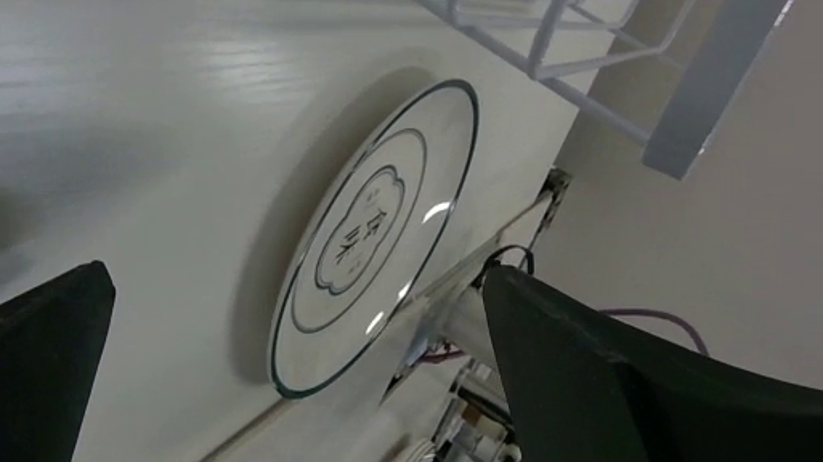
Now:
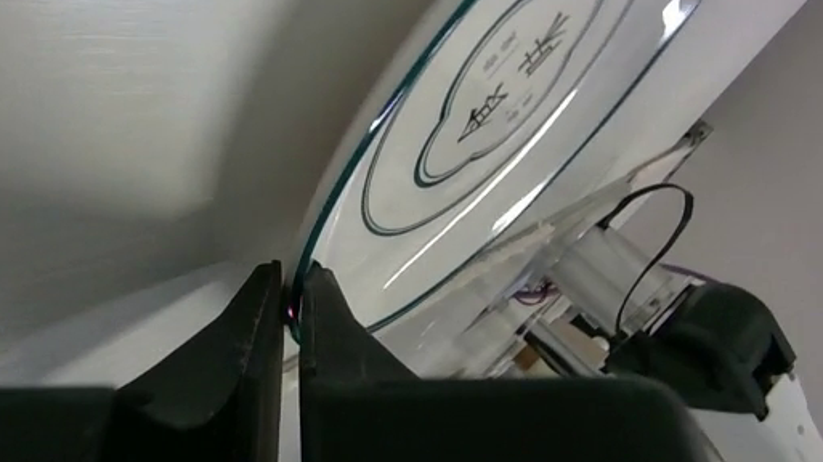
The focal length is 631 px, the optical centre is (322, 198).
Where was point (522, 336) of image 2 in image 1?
[456, 392]
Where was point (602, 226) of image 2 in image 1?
[475, 286]
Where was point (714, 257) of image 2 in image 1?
[603, 285]
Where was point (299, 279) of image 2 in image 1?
on the gripper
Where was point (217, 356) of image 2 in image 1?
on the gripper
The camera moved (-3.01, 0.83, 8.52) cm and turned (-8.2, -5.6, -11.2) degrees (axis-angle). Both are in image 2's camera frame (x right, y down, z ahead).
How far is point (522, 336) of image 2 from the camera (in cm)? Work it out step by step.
In image 1: (456, 392)
Lens distortion: small
With the camera's turn undone = (456, 392) rotated by (8.2, 5.6, 11.2) degrees = (484, 328)
Shift in x = 484 - 522 = -38 px
Pixels from centre = 484 - 322 = 162 px
Depth = (focal length · move right - pixels from centre · move ahead) / shift = (631 · (-3.01) - 162 · 8.52) / (-38) = (-1899.31 - 1380.24) / (-38) = -3279.55 / (-38) = 86.3 cm
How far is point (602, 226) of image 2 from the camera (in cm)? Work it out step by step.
In image 1: (475, 286)
Lens distortion: small
With the camera's turn undone = (475, 286) rotated by (8.2, 5.6, 11.2) degrees = (528, 231)
Shift in x = 528 - 602 = -74 px
Pixels from centre = 528 - 322 = 206 px
Depth = (focal length · move right - pixels from centre · move ahead) / shift = (631 · (-3.01) - 206 · 8.52) / (-74) = (-1899.31 - 1755.12) / (-74) = -3654.43 / (-74) = 49.4 cm
